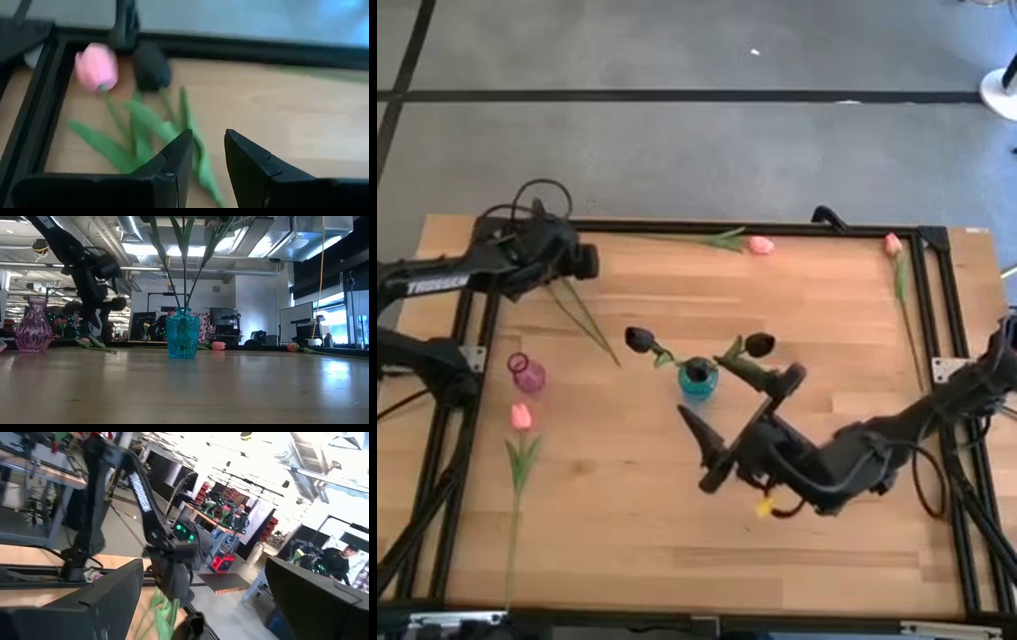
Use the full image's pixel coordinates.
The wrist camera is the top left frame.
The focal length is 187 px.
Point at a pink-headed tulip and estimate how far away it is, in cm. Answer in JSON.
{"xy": [97, 66], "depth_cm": 18.3}
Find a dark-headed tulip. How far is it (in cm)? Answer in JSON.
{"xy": [150, 68], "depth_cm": 18.7}
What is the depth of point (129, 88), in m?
0.197
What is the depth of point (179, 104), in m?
0.195
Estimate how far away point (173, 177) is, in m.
0.062
